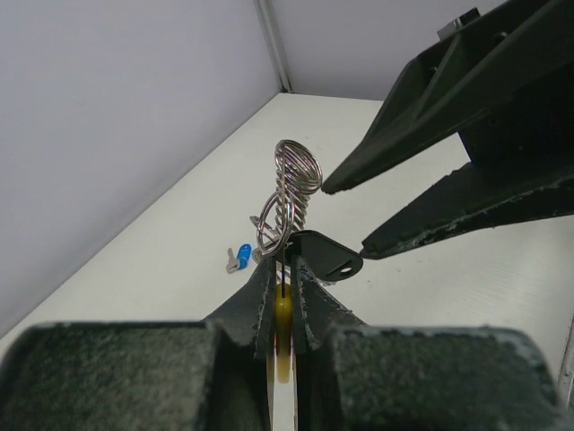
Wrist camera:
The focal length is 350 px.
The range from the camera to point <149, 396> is 3.0 cm.
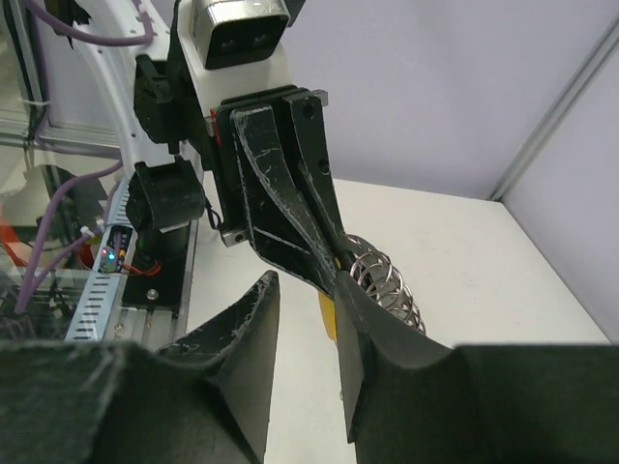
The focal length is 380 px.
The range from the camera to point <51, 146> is 66.7 cm.
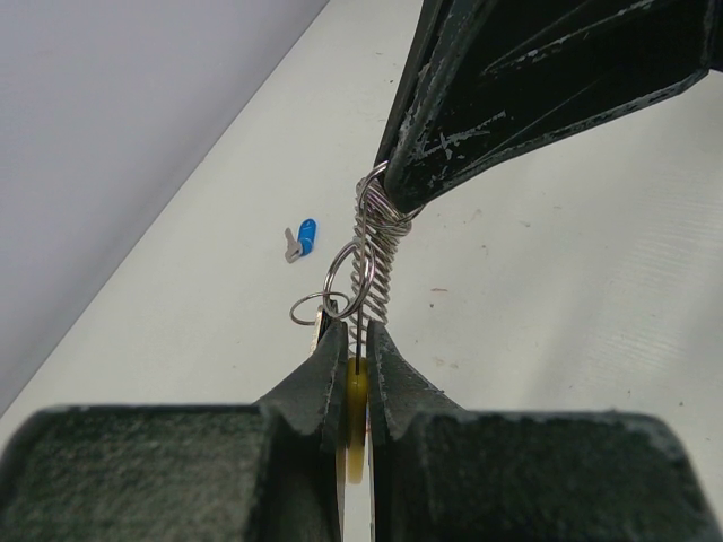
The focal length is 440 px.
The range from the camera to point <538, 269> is 36.9 cm.
